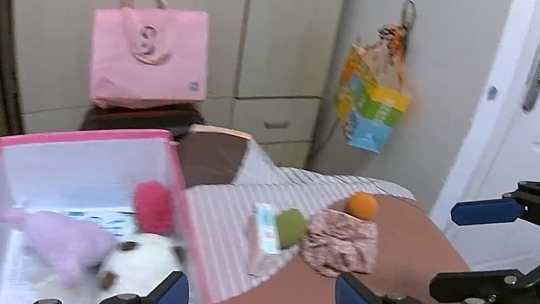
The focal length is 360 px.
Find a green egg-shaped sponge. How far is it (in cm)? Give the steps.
Position in the image: (291, 222)
Endpoints: (288, 209), (295, 243)
Size in the image = sqrt((295 - 288)^2 + (243 - 209)^2) = 35 px
Real size: about 4.2 cm
Depth = focal length * real size / size in the image = 360 * 4.2 / 35 = 43.2 cm
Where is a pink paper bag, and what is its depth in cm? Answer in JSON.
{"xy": [148, 58], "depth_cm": 87.8}
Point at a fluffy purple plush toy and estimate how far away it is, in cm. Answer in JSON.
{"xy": [67, 244], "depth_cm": 27.6}
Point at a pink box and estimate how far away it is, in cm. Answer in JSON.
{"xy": [86, 172], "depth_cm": 38.9}
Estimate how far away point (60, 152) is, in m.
0.364
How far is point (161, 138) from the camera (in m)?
0.396
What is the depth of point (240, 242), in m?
0.434
